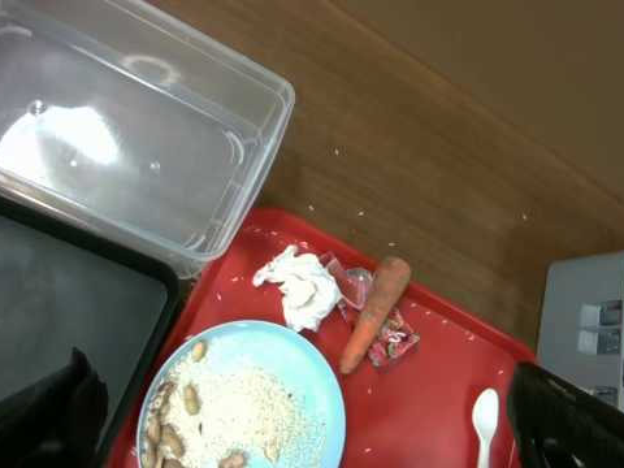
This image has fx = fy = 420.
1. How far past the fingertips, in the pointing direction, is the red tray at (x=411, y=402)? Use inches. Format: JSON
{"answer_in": 9.9}
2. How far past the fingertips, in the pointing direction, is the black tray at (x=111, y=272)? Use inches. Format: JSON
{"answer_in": 10.3}
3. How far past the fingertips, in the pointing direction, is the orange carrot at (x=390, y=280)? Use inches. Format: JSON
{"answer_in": 11.6}
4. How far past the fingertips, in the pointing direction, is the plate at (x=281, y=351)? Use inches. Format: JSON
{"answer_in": 9.7}
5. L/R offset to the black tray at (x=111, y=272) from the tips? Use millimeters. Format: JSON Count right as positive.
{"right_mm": -180}
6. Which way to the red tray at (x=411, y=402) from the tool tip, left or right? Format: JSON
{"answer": "right"}
